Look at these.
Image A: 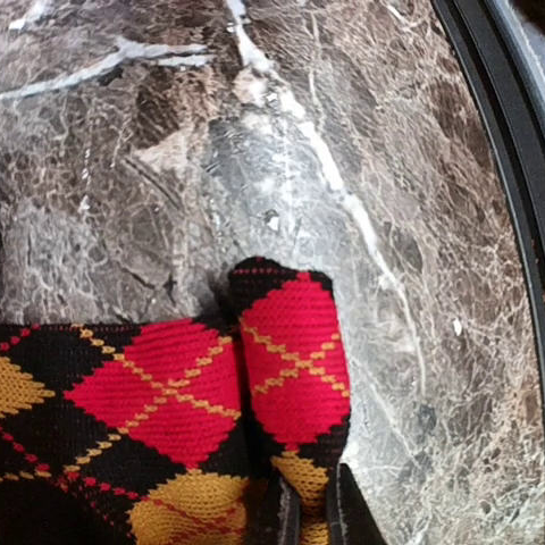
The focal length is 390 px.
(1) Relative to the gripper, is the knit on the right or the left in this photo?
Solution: Left
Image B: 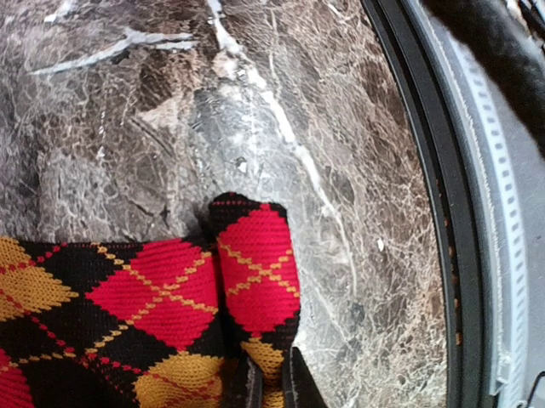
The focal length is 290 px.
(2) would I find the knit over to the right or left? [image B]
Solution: Left
